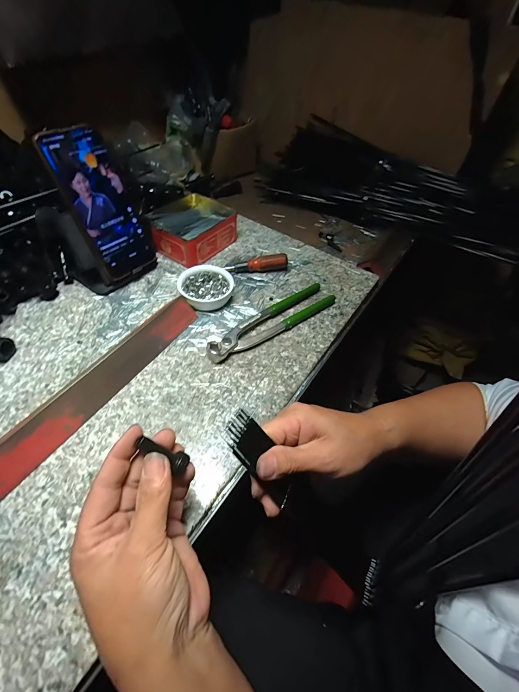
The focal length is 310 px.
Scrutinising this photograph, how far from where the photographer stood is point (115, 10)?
1.763 feet

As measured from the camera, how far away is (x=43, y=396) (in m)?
0.320

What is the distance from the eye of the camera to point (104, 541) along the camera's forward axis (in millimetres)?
185

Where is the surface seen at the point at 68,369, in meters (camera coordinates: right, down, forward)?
(-0.211, 0.026, 0.342)

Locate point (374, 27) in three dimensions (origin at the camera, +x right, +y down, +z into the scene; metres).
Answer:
(0.176, -0.489, 0.475)

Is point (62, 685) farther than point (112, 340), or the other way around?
point (112, 340)

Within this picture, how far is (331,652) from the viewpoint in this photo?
324 millimetres

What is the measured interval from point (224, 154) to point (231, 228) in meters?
0.281

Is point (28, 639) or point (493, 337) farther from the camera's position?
point (493, 337)

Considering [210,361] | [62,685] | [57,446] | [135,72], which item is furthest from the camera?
[135,72]

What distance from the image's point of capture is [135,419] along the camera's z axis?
309 mm

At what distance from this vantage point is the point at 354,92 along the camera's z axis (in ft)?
2.153

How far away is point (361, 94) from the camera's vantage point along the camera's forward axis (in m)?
0.660

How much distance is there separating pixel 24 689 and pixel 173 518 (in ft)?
0.408

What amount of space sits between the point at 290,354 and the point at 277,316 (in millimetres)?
64

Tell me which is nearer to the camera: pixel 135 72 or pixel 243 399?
pixel 243 399

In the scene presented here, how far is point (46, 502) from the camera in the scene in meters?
0.258

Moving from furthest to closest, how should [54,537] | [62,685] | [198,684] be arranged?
[54,537] > [62,685] > [198,684]

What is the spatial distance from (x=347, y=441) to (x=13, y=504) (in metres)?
0.278

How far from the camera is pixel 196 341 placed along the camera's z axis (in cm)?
38.2

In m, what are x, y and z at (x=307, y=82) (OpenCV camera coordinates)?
(0.113, -0.623, 0.731)

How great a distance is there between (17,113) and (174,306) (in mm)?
437

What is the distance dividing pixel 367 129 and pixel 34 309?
0.841m
